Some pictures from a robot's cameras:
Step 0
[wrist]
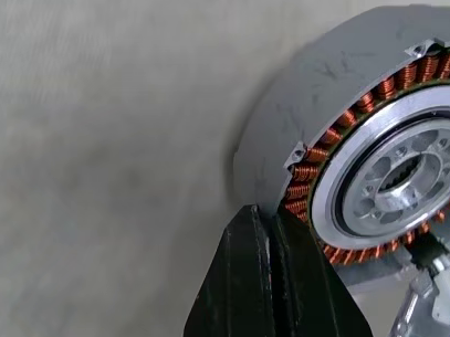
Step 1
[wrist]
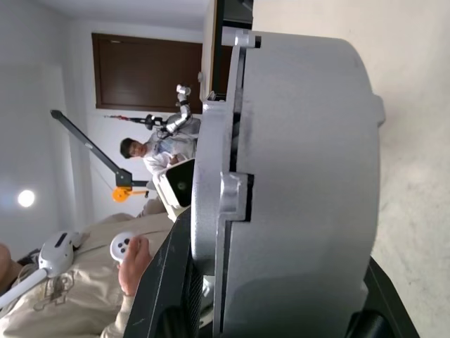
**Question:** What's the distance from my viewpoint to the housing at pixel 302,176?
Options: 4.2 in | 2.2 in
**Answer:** 2.2 in

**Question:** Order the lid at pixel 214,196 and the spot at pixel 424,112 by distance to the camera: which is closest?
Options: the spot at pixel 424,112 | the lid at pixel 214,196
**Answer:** the lid at pixel 214,196

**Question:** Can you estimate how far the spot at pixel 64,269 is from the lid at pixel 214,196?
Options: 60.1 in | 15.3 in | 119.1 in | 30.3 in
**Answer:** 30.3 in

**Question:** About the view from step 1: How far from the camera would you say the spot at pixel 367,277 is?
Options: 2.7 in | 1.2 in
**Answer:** 2.7 in

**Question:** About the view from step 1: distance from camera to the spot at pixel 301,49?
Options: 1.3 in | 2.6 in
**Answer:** 2.6 in

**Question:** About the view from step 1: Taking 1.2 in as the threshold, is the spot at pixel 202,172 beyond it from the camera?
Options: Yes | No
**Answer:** Yes

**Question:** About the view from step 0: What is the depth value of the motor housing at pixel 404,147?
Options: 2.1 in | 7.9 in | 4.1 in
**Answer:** 4.1 in

